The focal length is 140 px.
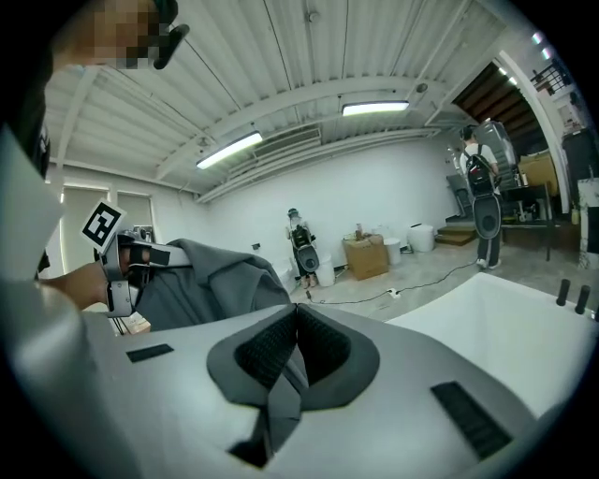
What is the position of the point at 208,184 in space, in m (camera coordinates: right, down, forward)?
(-2.212, -1.255, 2.952)

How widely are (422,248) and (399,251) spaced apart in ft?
1.963

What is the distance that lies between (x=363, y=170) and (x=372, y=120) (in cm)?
109.9

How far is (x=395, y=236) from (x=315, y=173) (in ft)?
7.281

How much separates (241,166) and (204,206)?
4.761 ft

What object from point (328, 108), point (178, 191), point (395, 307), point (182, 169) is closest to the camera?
point (395, 307)

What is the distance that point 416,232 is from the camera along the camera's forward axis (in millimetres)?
2338

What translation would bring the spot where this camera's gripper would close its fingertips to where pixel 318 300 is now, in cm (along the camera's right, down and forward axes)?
(27.9, 88.4, 184.9)

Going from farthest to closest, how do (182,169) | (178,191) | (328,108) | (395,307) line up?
(178,191), (182,169), (328,108), (395,307)

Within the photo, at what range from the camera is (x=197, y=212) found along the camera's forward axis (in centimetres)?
289.1

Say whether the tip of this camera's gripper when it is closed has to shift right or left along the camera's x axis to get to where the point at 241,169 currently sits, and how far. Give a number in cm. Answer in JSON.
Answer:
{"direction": "left", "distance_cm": 124.2}

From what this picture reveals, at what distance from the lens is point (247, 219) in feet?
10.390

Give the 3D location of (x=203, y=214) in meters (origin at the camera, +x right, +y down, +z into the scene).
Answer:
(-2.377, -0.545, 3.077)

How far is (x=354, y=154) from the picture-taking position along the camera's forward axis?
2799 mm

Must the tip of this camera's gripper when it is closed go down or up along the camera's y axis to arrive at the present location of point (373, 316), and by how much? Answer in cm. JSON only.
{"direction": "down", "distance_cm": 77.4}

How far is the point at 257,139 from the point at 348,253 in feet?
7.911

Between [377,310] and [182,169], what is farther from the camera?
[182,169]

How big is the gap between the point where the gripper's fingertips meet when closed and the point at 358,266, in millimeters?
2301

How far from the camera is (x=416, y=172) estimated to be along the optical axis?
2608 mm

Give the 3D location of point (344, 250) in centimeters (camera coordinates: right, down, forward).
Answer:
(92.9, 28.0, 285.2)

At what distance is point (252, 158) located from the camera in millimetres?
2646

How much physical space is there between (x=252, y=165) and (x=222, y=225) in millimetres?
1656

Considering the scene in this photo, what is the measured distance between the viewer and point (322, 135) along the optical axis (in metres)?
2.530

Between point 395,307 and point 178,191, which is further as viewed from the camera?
point 178,191

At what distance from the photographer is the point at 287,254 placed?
3.089 meters

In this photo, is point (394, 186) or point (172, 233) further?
point (394, 186)

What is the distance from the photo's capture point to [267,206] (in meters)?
3.094
